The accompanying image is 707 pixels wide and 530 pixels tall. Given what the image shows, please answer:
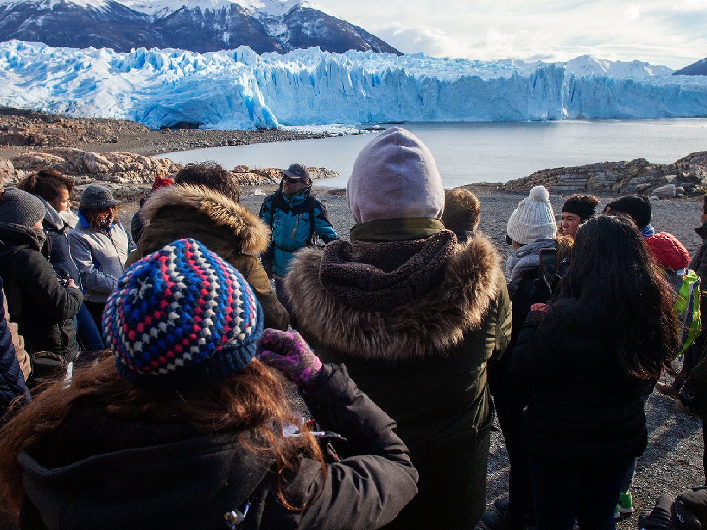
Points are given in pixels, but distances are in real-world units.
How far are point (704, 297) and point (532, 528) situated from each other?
75.9 inches

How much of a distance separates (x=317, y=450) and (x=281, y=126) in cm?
4311

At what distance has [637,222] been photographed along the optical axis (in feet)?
8.36

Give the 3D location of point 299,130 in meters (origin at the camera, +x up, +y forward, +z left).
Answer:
(11.51, 40.89, 4.65)

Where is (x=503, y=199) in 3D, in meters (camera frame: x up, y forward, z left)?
(1.65, 12.22, -3.79)

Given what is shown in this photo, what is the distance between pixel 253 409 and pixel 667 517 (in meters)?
0.93

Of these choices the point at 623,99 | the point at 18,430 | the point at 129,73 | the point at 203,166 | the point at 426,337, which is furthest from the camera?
the point at 623,99

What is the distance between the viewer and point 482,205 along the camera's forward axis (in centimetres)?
1102

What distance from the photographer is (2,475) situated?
76 cm

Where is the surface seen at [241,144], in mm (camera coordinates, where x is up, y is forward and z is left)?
(8077, 31877, 7502)

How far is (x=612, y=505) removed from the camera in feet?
4.82

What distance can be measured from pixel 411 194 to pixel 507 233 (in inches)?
49.9

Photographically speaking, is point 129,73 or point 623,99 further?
point 623,99

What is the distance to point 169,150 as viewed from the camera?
2611cm

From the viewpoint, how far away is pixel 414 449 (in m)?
1.18

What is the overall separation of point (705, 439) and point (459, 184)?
612 inches

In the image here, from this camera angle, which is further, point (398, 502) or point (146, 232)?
point (146, 232)

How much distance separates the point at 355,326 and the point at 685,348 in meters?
2.31

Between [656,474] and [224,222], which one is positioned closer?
[224,222]

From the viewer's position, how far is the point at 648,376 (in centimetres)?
134

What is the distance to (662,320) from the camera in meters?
1.35

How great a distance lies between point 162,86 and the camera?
120 feet

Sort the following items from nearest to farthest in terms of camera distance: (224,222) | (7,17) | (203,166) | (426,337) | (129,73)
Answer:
(426,337)
(224,222)
(203,166)
(129,73)
(7,17)
